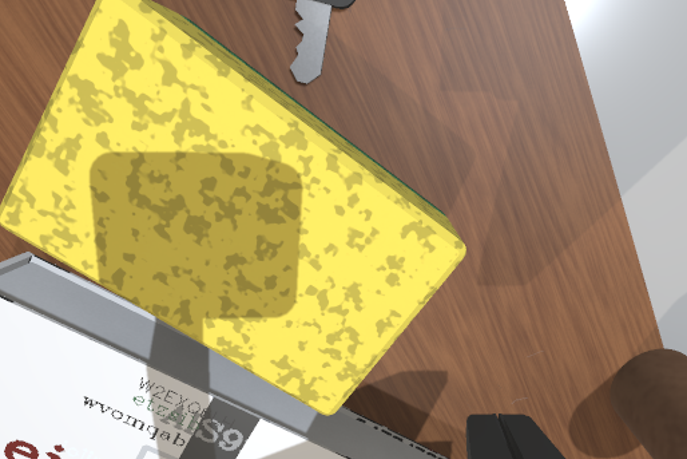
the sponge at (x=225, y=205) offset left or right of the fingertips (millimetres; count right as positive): -62
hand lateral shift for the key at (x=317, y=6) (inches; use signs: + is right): -1.7
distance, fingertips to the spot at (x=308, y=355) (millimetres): 49
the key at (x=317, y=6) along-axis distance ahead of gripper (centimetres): 3.9
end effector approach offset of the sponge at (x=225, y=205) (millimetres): 5
